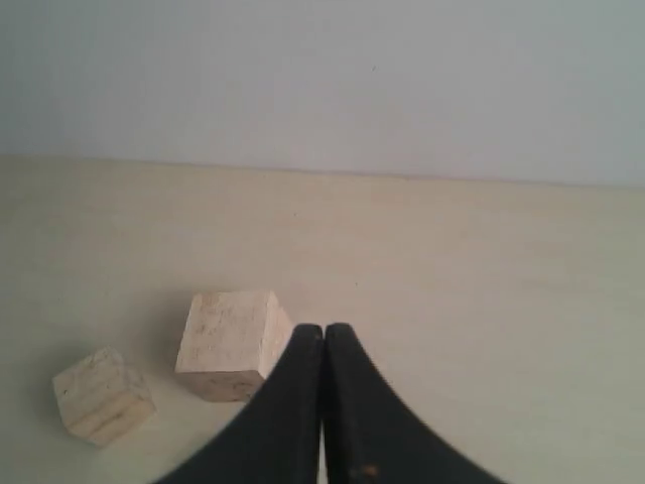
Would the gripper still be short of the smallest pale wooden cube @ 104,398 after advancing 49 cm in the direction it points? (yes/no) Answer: No.
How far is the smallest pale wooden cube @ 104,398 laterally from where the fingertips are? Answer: 18.4 cm to the left.
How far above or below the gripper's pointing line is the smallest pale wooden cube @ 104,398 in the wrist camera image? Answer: 22.3 cm down.
